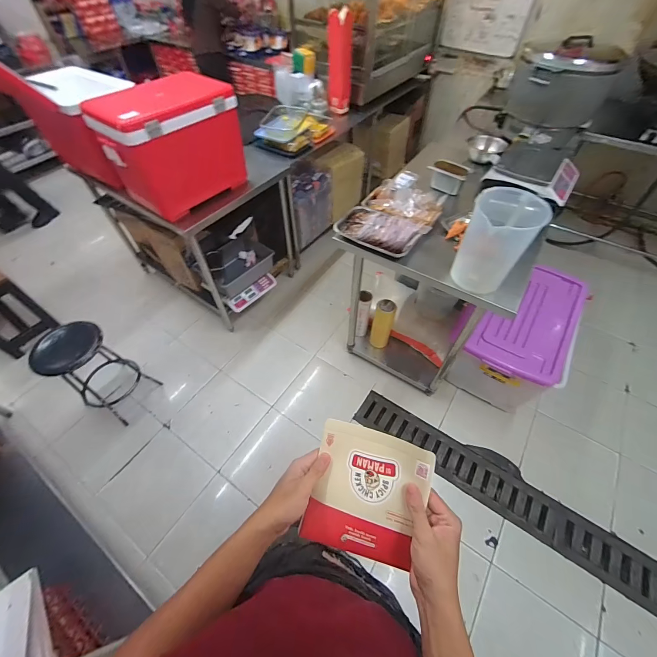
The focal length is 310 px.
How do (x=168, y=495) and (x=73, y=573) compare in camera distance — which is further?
(x=168, y=495)

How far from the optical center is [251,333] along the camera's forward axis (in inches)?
76.08

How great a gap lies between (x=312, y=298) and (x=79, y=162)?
1410 millimetres

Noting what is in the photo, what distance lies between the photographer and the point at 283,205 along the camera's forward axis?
183.1 centimetres

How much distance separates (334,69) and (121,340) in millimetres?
2117

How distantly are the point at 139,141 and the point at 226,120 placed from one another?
1.182ft

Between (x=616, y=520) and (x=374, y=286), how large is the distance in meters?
1.662

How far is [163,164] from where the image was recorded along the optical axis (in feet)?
3.842

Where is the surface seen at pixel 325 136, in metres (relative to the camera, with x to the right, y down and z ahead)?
(-0.020, -1.149, 1.831)

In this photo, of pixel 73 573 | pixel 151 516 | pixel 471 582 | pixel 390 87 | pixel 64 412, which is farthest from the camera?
pixel 390 87

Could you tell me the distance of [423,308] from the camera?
170.0cm

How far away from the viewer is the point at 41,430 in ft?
5.084

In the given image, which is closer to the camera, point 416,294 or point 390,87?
point 416,294

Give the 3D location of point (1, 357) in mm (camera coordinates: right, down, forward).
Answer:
(-2006, 180, 1876)

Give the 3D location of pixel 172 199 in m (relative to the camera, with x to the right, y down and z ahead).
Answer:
(-0.649, -0.537, 1.271)

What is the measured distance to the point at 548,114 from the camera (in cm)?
154.1

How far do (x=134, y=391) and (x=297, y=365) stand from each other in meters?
0.869

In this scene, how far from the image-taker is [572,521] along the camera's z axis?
4.401ft

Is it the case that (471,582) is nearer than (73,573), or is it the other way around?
(73,573)

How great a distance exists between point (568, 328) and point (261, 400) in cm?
154.8

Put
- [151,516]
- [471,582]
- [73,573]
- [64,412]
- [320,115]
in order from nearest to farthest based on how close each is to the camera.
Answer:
[73,573], [471,582], [151,516], [64,412], [320,115]

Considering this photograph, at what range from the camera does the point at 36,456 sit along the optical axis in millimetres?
1465

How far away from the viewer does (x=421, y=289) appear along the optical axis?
5.439 feet
